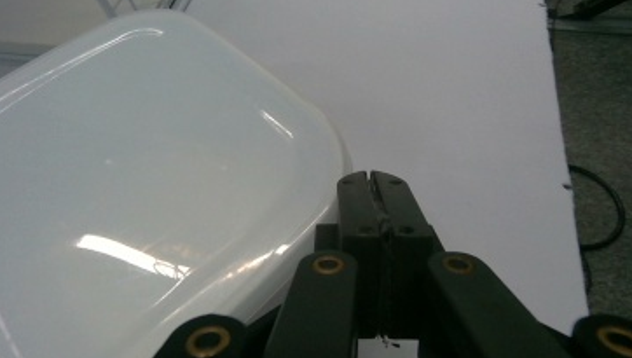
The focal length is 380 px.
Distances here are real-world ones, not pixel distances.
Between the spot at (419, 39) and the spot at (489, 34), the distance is 43 millimeters.
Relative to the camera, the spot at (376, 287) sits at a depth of 79 millimeters.
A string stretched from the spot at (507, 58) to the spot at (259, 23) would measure 156 millimeters.
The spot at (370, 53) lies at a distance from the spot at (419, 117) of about 56 millimeters.
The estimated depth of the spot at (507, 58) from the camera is 215 millimeters.
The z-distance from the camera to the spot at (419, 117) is 200 millimeters.
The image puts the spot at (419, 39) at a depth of 230 millimeters.
